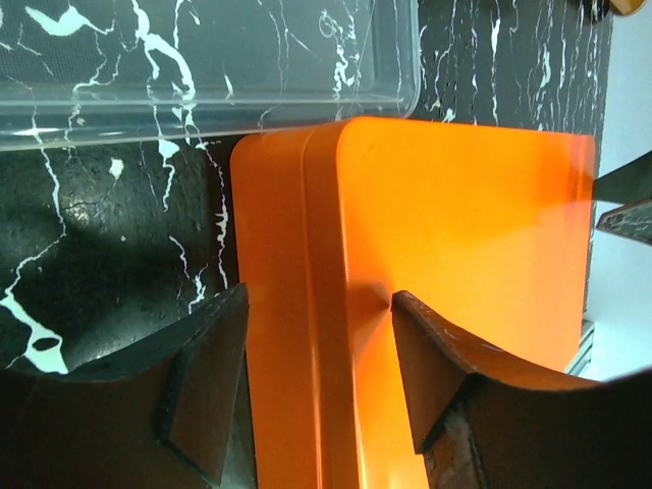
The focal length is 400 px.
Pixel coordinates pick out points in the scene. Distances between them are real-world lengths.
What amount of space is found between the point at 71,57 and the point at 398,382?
0.17m

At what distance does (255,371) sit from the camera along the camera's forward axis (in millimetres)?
180

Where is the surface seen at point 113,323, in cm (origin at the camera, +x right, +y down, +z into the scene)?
(-8.1, 2.8, 14.9)

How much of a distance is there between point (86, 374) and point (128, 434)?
1.5cm

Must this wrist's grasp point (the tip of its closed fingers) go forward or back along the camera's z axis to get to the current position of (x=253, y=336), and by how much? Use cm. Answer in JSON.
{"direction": "forward", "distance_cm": 2.7}

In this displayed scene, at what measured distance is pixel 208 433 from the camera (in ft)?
0.35

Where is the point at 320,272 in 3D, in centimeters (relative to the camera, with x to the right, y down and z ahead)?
(-0.2, 0.8, 14.0)

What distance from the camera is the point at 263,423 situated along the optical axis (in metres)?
0.18

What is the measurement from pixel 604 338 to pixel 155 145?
2.694ft

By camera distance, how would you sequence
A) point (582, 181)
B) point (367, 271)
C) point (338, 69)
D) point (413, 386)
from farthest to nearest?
point (582, 181)
point (338, 69)
point (367, 271)
point (413, 386)

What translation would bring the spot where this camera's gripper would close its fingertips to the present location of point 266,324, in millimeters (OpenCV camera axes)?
(-24, 13, 18)

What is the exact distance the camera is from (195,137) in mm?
163

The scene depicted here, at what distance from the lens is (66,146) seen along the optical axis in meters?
0.13

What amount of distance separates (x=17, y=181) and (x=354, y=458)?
147 millimetres

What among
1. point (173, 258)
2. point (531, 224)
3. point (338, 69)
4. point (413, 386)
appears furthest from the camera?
point (531, 224)

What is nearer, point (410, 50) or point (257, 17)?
point (257, 17)

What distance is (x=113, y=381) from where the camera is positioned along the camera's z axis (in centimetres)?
6.1

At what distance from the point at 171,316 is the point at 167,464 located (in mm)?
94

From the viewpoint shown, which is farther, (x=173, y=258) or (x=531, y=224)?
(x=531, y=224)

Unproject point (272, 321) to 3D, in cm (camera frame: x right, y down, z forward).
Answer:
(-2.3, 3.0, 16.4)

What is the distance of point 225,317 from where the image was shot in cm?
12.1

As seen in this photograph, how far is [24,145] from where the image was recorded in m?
0.12

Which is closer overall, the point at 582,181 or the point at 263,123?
the point at 263,123

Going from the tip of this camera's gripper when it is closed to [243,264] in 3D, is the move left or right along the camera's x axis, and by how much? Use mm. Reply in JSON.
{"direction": "left", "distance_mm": 34}

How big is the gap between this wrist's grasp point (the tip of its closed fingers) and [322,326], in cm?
1.1

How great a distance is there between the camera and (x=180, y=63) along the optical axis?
155 mm

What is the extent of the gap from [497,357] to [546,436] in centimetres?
3.4
